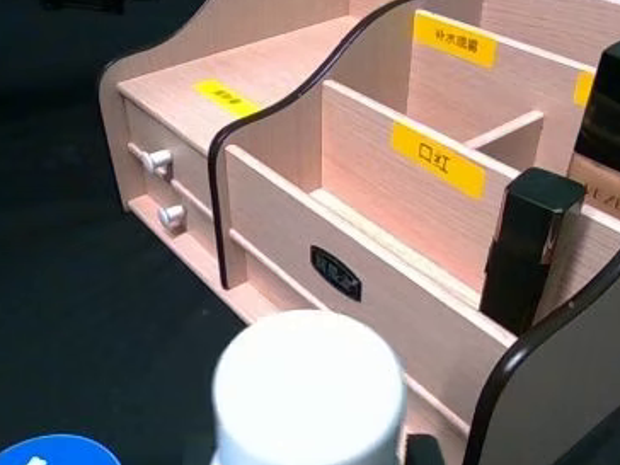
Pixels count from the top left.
> Check which of the surface at (132, 416) and the white-capped bottle seen at (305, 428) is farther from the camera. Answer in a sentence.
The surface at (132, 416) is further.
> Find the distance between the surface at (189, 210) and the white-capped bottle seen at (305, 428). (in inches) Tell me briefly.
Close to 10.5 inches.
> What's nearer the camera in this picture, the surface at (293, 210) or the surface at (189, 210)? Tell me briefly.
The surface at (293, 210), I think.
> Estimate how far from the lens the surface at (89, 377) is. (in inches) Tell me briefly.
Somewhere near 12.2 inches.
> Can you estimate how far the surface at (416, 339) is from the surface at (89, 377) (inches)? Answer in a sentence.
I get 6.3 inches.
> Which one is farther, camera-wise: the surface at (416, 339) or the surface at (215, 38)? Tell me briefly.
The surface at (215, 38).
> Measure the surface at (293, 210) to the surface at (48, 70), straight line. (in inches) Answer in a sentence.
It's about 16.5 inches.
> What's the camera's distance to the surface at (48, 70) (inches)? Tell me briefly.
About 23.4 inches.
